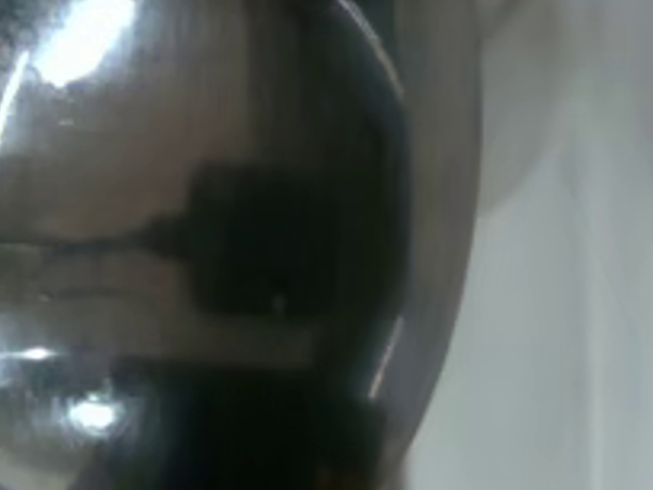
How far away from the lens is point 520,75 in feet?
0.586

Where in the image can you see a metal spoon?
[177, 212]

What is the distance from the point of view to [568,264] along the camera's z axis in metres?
0.182

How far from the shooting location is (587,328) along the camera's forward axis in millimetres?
182

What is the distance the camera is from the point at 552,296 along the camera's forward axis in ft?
0.597
